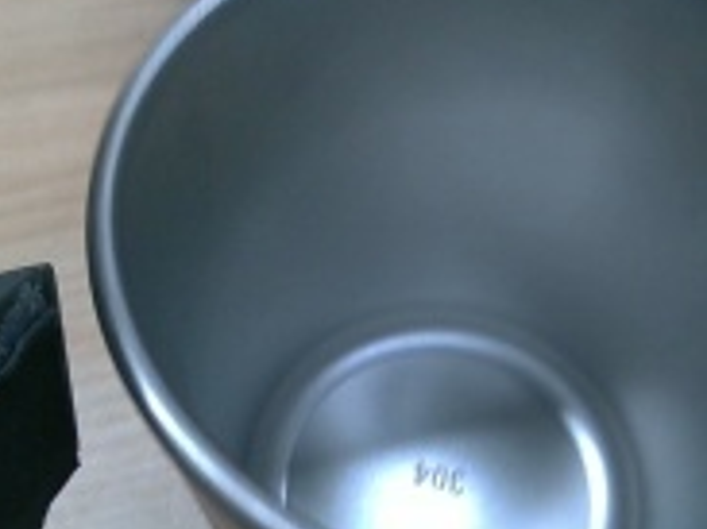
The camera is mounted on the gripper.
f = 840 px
The scene depth at point column 527, row 434 is 12.1 centimetres.
The camera sees point column 314, row 484 at a depth of 12.0 centimetres.
The picture puts point column 113, row 79 at a depth of 22.9 centimetres.
Along the camera's viewing axis, point column 83, row 125 is 21.9 centimetres out.
